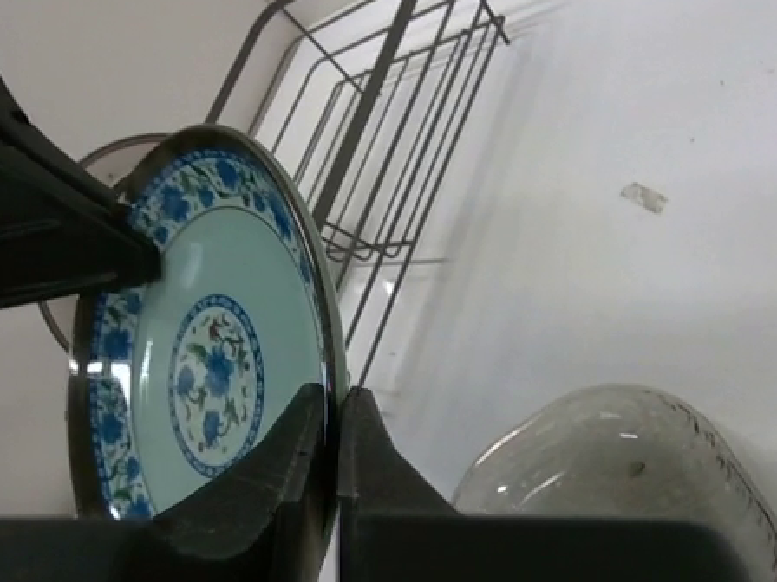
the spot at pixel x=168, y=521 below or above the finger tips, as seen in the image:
below
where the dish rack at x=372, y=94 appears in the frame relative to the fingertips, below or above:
above
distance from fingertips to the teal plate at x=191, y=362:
0.08 metres
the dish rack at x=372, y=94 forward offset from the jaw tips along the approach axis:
0.28 metres
